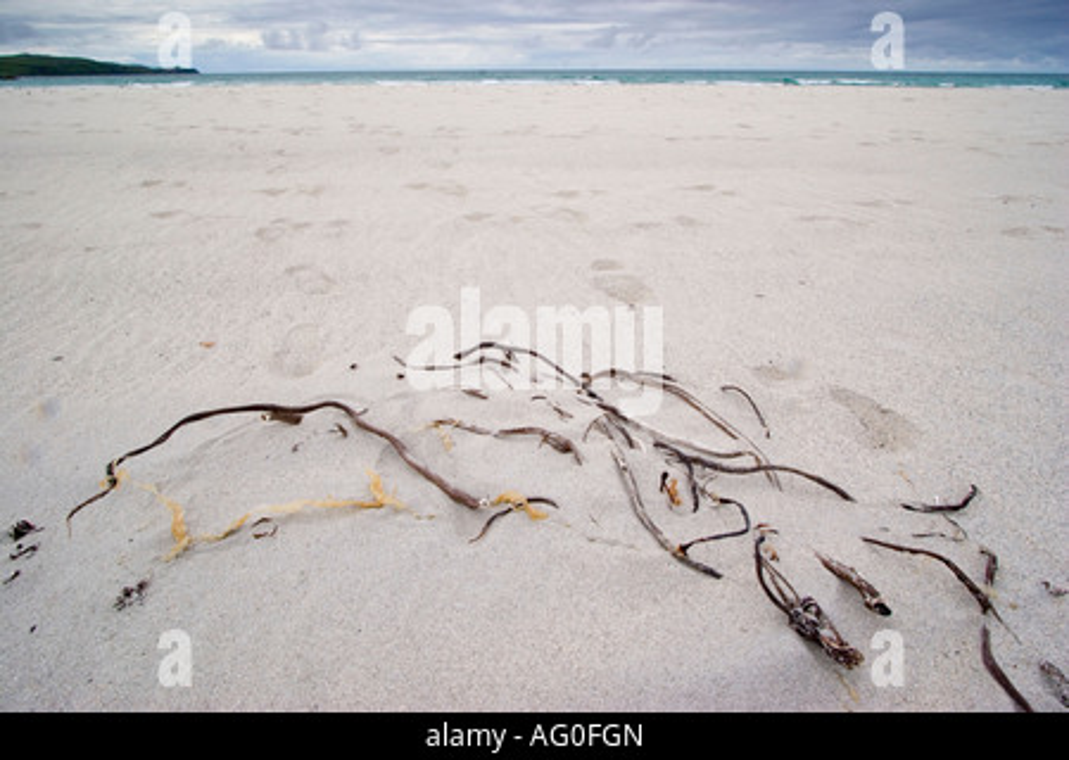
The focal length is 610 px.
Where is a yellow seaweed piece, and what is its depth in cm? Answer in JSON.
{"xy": [248, 516], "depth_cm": 107.1}
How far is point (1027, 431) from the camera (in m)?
1.254
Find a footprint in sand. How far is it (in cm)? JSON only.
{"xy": [877, 421], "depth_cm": 130.1}
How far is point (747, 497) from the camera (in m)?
1.117
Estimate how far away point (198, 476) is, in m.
1.177
